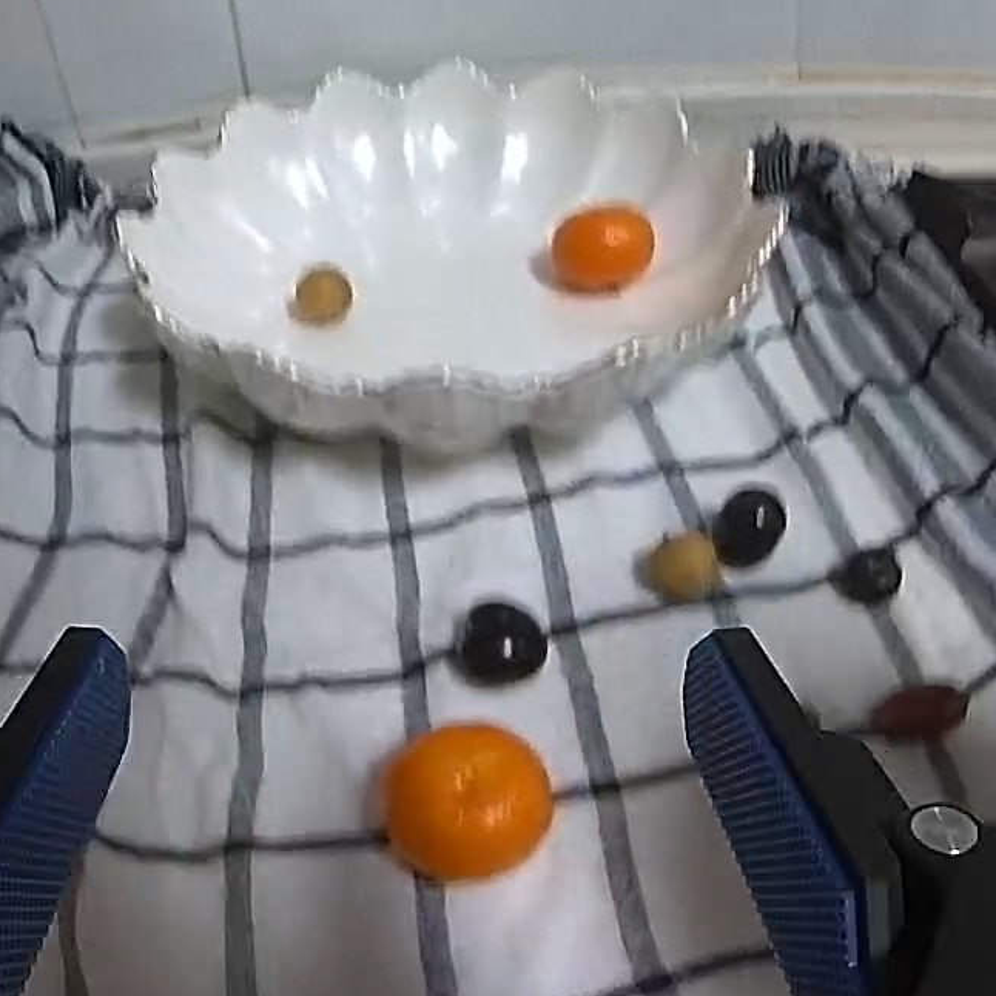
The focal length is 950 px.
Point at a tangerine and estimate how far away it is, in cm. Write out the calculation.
Pixel: (600, 249)
Edge pixels: (543, 249), (657, 249)
Span in the image = 657 - 543 = 114 px
Physical span ~ 5.2 cm
Distance = focal length * physical span / span in the image = 950 * 5.2 / 114 = 43.3 cm
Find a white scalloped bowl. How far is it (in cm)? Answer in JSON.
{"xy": [449, 270], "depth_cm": 45.9}
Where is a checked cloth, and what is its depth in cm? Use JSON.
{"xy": [264, 967], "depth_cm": 21.7}
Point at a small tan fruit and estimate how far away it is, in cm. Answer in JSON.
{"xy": [324, 292], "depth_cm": 41.6}
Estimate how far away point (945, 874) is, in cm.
6.6
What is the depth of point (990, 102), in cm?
54.0
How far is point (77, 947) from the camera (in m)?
0.22
